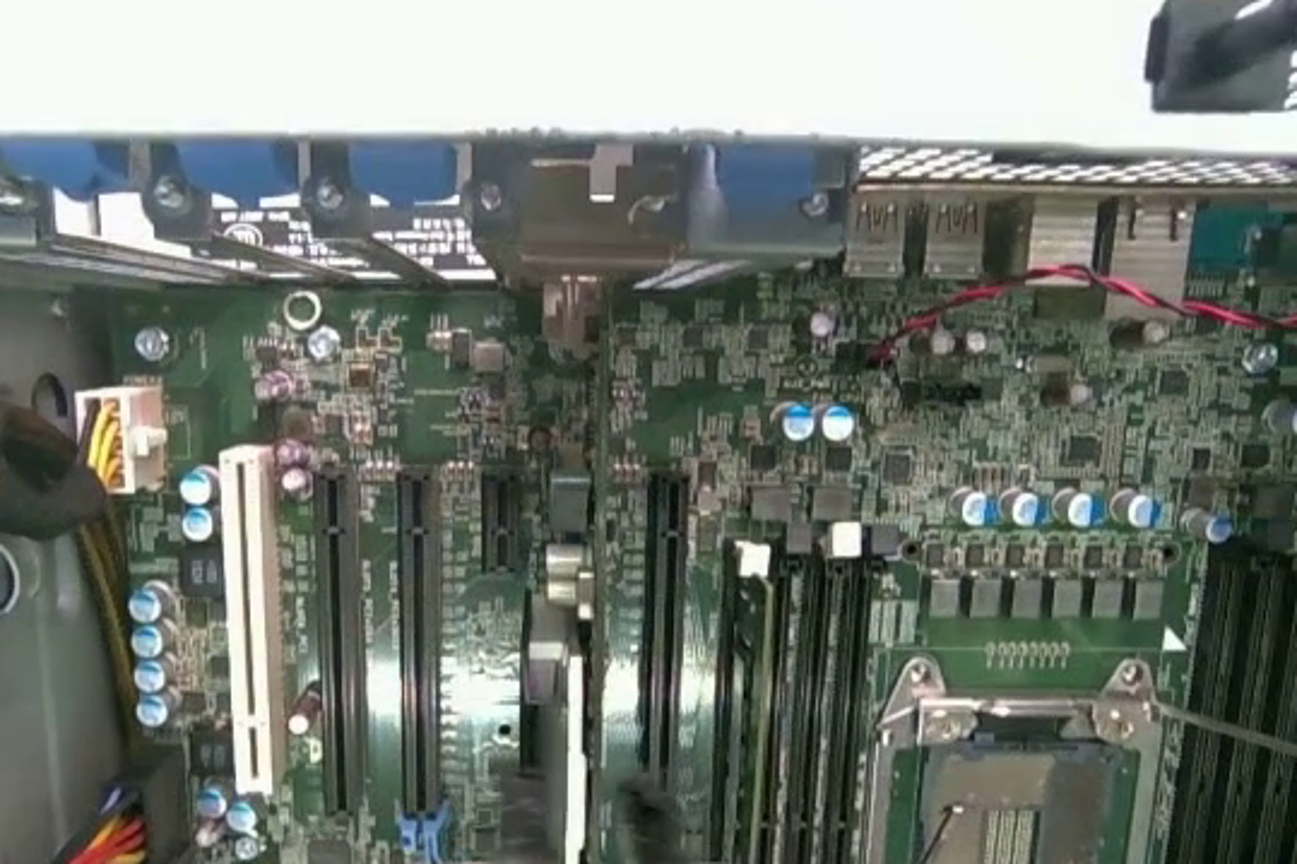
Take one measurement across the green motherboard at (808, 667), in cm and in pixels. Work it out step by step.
Physical size ≈ 26.9 cm
Edges: (169, 687), (1204, 656)
Size in pixels = √((1204 − 169)² + (687 − 656)²) = 1035 px
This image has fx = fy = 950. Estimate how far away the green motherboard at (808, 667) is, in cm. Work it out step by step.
Distance from the camera = focal length × physical size / size in pixels = 950 × 26.9 / 1035 = 24.7 cm
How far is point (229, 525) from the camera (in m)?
0.23
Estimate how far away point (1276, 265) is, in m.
0.22
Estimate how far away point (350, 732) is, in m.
0.24
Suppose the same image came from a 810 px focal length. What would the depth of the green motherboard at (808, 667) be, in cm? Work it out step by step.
Distance from the camera = focal length × physical size / size in pixels = 810 × 26.9 / 1035 = 21.1 cm
